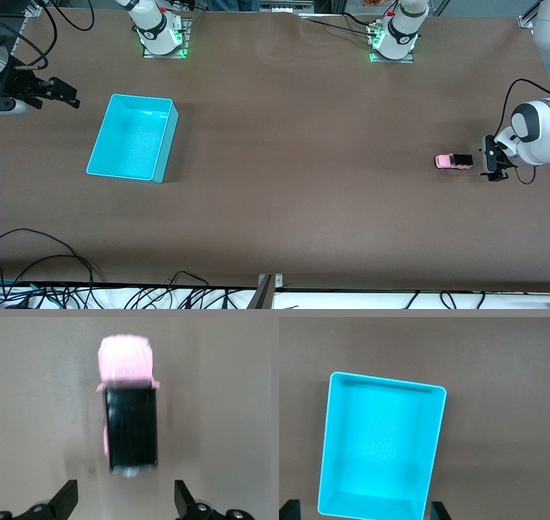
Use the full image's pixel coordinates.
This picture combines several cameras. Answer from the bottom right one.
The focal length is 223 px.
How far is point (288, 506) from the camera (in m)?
0.137
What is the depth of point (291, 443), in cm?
56.7
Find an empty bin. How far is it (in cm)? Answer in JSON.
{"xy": [369, 508], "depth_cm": 53.4}
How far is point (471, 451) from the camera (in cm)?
56.7
